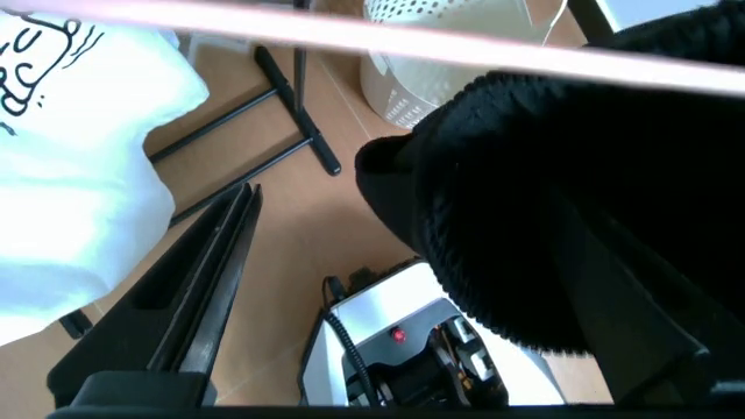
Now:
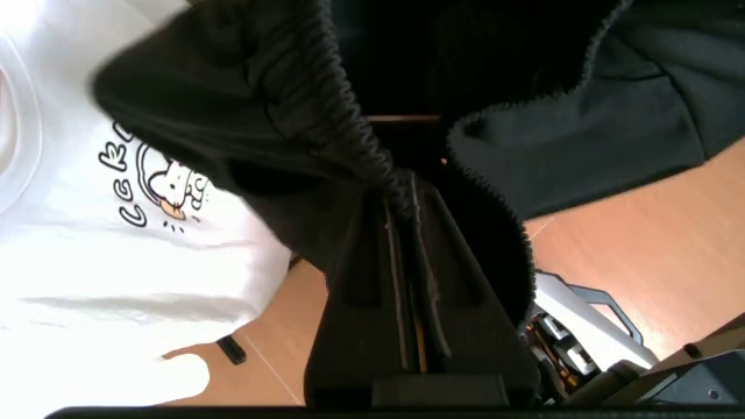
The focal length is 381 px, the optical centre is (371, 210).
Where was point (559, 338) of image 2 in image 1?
[465, 341]
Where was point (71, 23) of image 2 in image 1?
out of view
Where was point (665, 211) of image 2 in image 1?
hidden
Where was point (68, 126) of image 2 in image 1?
out of view
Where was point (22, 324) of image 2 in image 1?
out of view
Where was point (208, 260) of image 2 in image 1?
[22, 200]
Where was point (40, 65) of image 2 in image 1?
out of view
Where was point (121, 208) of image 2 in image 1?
out of view
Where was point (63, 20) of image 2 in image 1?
out of view
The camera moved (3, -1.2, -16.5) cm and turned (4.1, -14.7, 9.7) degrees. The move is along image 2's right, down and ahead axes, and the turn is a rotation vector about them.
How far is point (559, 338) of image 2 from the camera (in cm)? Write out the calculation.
Same point in image 1: (465, 341)
Lens distortion: small
With the camera's turn undone = (465, 341) rotated by (-4.1, 14.7, -9.7) degrees = (610, 360)
Disparity in x = 610 − 559 = 51 px
Pixels from centre = 610 − 371 = 239 px
Depth = (focal length × move right − pixels from centre × move ahead) ÷ disparity = (381 × 3 − 239 × (-16.5)) ÷ 51 = (1143 − (-3943.5)) ÷ 51 = 5086.5 ÷ 51 = 99.7 cm
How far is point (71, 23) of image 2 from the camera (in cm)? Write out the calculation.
Same point in image 1: out of view, so can't triangulate
Depth ≈ 35.0 cm
